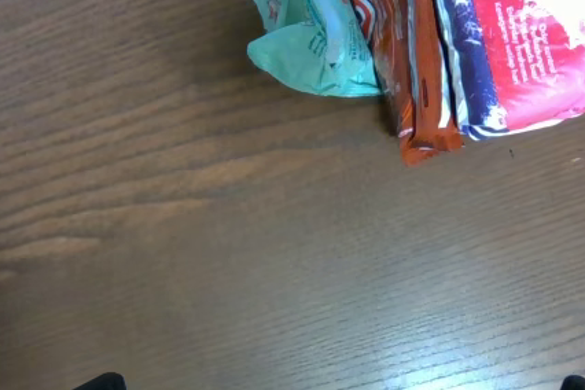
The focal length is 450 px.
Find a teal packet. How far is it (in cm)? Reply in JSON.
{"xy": [311, 51], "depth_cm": 22.4}
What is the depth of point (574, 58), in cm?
20.9
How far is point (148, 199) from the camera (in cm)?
27.4
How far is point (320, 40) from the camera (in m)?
0.225
